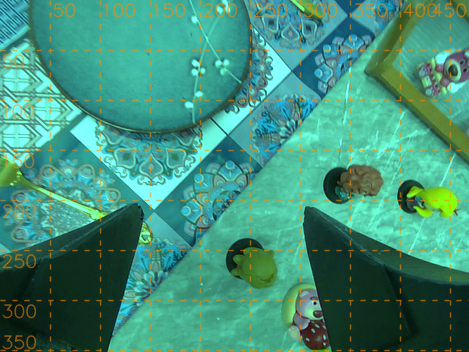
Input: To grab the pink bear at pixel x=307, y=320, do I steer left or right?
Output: right
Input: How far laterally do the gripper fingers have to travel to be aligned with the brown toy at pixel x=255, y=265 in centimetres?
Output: 2.7 to the right
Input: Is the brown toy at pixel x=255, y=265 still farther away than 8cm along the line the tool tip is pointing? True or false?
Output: false
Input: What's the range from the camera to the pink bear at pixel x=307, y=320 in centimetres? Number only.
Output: 30.9
